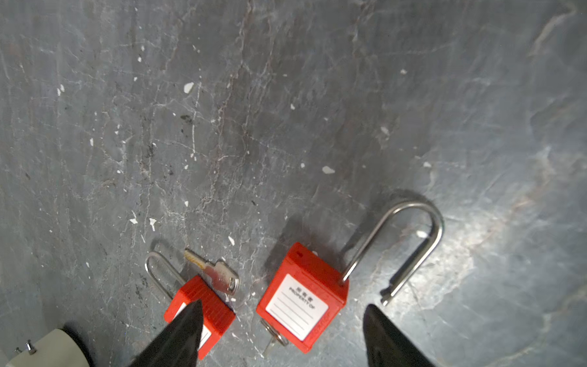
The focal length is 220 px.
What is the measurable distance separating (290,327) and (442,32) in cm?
15.7

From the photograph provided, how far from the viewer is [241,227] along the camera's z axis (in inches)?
5.98

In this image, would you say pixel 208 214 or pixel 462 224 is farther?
pixel 208 214

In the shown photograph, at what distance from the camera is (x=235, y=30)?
0.412 feet

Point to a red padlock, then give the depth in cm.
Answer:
[301, 307], 12.5 cm

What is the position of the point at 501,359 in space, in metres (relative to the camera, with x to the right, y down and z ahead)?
(0.103, 0.081, 0.114)

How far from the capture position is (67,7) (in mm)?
166

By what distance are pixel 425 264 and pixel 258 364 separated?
0.482 ft

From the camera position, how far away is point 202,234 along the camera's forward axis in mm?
165

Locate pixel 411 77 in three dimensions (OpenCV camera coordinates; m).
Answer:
(0.053, -0.045, 0.103)

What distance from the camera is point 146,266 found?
0.195m

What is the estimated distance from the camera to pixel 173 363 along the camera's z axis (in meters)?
0.061

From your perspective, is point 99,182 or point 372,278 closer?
point 372,278

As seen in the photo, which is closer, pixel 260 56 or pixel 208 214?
pixel 260 56

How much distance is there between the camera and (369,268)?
12.8 centimetres

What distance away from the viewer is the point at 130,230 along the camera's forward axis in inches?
7.68

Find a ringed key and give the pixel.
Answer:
(274, 332)

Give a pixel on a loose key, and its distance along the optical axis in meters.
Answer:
(216, 272), 0.165 meters

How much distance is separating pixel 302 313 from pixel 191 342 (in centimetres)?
7.0

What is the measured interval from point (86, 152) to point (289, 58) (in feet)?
0.676
